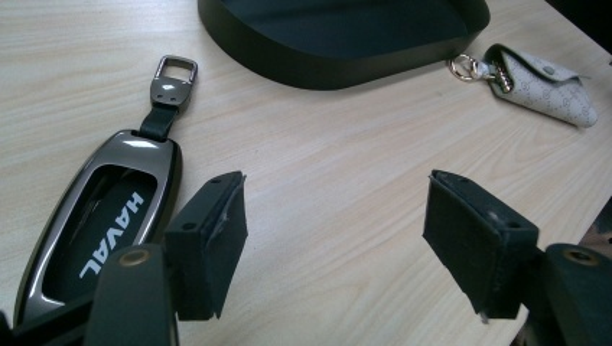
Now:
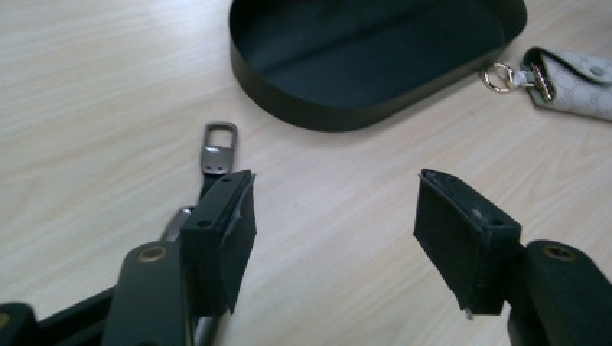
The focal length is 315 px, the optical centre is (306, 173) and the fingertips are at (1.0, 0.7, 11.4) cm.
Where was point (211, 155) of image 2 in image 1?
[164, 89]
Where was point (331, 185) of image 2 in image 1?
[297, 137]
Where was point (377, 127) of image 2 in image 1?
[348, 91]
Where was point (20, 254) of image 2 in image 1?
out of view
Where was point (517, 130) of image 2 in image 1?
[480, 115]
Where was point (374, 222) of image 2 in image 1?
[341, 178]
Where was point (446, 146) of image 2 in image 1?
[416, 118]
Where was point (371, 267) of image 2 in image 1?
[336, 222]
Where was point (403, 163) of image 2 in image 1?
[372, 127]
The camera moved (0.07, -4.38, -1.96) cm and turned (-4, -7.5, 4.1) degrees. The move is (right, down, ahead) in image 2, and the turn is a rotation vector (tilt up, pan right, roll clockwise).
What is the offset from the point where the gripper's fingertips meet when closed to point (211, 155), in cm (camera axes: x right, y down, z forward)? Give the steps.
Match in image 1: (164, 89)
Lens distortion: small
Without the rotation = (164, 89) rotated by (4, 7.5, -4.1) degrees = (203, 79)
Disparity in y = 79 − 155 = -76 px
Pixels from centre = 79 − 173 = -94 px
Depth = (focal length × move down − pixels from centre × move ahead) / disparity = (315 × (-4.38) − (-94) × (-1.96)) / (-76) = (-1379.7 − 184.24) / (-76) = -1563.94 / (-76) = 20.6 cm
Right of the camera = (x − centre x) × depth / focal length = (211 − 306) × 20.6 / 315 = -6.2 cm
Down from the camera = (y − centre y) × depth / focal length = (155 − 173) × 20.6 / 315 = -1.2 cm
From the fingertips = (right, down, depth) − fingertips = (-6.2, -1.2, 20.6) − (1.0, 0.7, 11.4) = (-7.2, -1.9, 9.2) cm
If I closed now, would that point be between the fingertips? no
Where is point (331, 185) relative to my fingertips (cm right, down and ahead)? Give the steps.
Match in image 1: (297, 137)
Lens distortion: small
Without the rotation = (297, 137) rotated by (4, 7.5, -4.1) degrees = (335, 114)
Disparity in y = 114 − 185 = -71 px
Pixels from centre = 114 − 173 = -59 px
Depth = (focal length × move down − pixels from centre × move ahead) / disparity = (315 × (-4.38) − (-59) × (-1.96)) / (-71) = (-1379.7 − 115.64) / (-71) = -1495.34 / (-71) = 21.1 cm
Right of the camera = (x − centre x) × depth / focal length = (331 − 306) × 21.1 / 315 = 1.7 cm
Down from the camera = (y − centre y) × depth / focal length = (185 − 173) × 21.1 / 315 = 0.8 cm
From the fingertips = (right, down, depth) − fingertips = (1.7, 0.8, 21.1) − (1.0, 0.7, 11.4) = (0.7, 0.1, 9.7) cm
If I closed now, would that point be between the fingertips? no
